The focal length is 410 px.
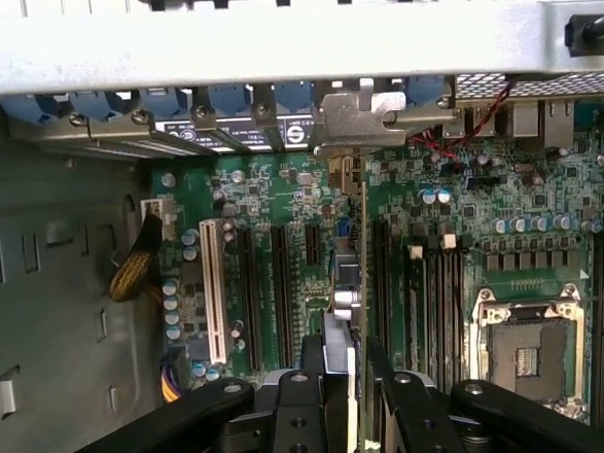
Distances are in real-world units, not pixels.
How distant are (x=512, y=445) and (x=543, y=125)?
18.4cm

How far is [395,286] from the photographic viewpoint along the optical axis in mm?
253

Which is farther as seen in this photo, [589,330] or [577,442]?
[589,330]

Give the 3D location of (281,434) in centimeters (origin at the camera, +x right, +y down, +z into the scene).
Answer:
(-0.4, 4.1, 8.0)

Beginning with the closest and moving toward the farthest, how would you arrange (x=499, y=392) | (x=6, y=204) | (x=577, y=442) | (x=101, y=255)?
1. (x=577, y=442)
2. (x=499, y=392)
3. (x=6, y=204)
4. (x=101, y=255)

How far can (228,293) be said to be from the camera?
9.91 inches

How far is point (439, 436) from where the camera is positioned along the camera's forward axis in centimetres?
7.7

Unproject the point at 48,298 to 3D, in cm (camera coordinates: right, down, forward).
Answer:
(-9.6, 2.7, 15.4)

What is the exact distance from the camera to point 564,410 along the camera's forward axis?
258mm

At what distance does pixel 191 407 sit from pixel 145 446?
15mm

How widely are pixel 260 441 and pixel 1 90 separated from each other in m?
0.101

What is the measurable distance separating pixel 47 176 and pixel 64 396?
3.40 inches

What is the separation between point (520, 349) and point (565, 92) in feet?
0.521

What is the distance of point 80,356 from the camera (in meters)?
0.173

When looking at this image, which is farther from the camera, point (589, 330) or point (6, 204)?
point (589, 330)

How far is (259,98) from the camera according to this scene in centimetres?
13.2

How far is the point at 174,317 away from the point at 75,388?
3.11 inches

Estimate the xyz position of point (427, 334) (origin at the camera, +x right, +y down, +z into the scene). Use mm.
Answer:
(79, 68, 254)

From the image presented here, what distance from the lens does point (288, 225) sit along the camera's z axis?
248 millimetres

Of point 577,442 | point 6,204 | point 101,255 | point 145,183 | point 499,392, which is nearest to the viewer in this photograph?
point 577,442

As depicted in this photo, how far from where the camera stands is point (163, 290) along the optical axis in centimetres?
24.3

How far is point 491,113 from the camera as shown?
0.209 m

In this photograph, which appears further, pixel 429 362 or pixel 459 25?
pixel 429 362
